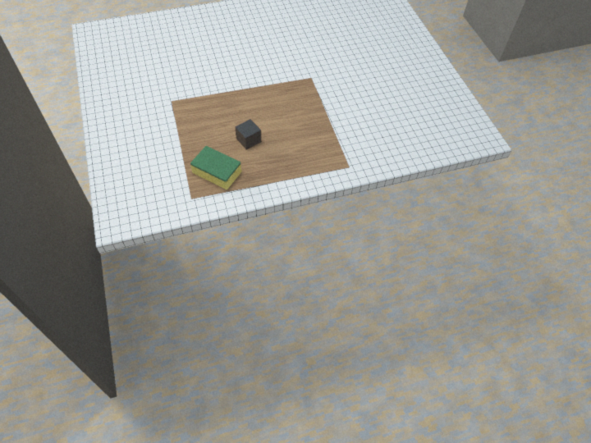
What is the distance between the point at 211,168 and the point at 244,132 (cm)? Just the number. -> 11.0
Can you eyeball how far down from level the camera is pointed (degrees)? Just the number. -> 57
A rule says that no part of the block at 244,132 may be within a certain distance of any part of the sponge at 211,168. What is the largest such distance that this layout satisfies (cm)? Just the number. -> 5.3
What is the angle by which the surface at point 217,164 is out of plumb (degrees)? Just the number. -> 90
